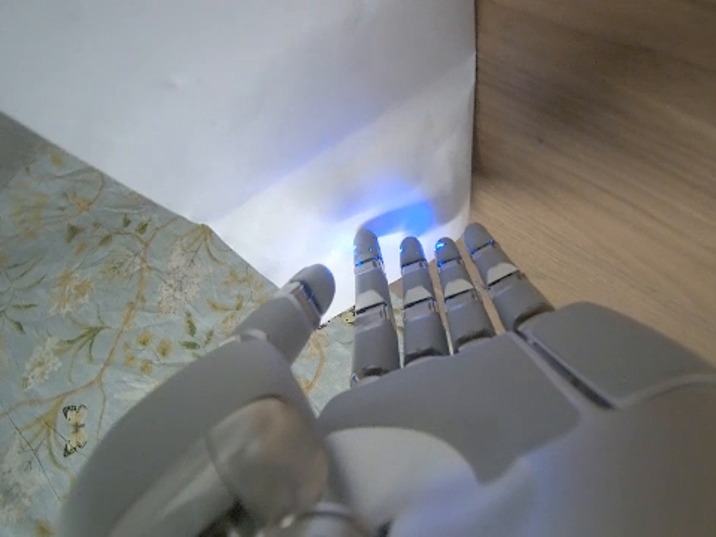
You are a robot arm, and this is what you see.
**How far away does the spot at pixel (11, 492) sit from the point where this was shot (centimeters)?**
65.3

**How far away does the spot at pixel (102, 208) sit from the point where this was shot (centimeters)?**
83.1

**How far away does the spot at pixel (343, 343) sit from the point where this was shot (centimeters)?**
62.7

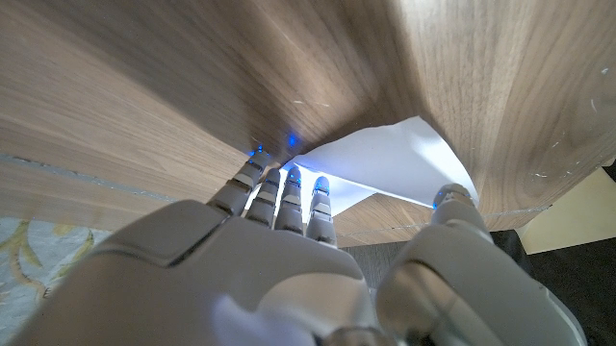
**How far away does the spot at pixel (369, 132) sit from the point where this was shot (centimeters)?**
14.7

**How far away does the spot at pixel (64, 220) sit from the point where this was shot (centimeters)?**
35.1

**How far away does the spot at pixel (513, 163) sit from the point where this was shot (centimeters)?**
21.5

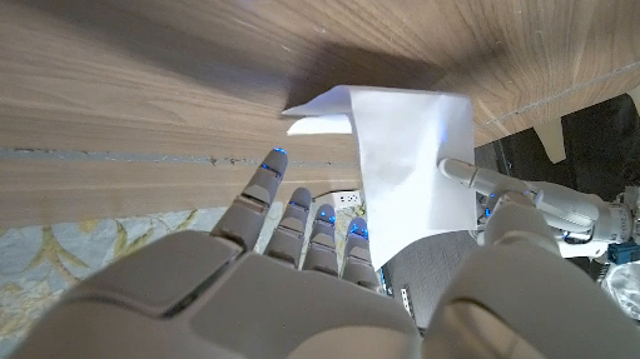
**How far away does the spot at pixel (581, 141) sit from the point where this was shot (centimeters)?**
80.0

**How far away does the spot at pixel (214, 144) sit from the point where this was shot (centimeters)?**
29.0

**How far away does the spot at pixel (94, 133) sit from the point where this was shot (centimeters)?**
22.6

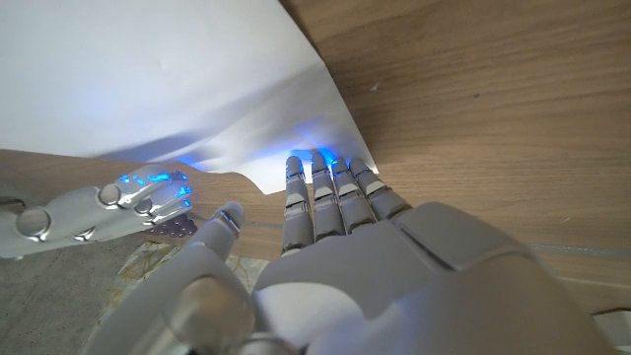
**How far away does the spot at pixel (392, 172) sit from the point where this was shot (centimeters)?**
16.2

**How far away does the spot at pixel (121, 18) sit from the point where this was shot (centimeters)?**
12.2

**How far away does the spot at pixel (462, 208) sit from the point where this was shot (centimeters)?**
17.4

